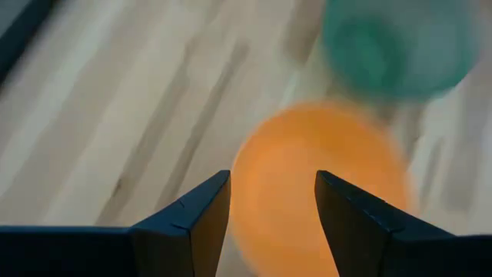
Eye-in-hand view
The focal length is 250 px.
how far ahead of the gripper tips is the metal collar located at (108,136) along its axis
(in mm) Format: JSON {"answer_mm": null}
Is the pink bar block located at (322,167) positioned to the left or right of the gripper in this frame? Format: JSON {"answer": null}
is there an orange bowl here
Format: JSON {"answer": true}
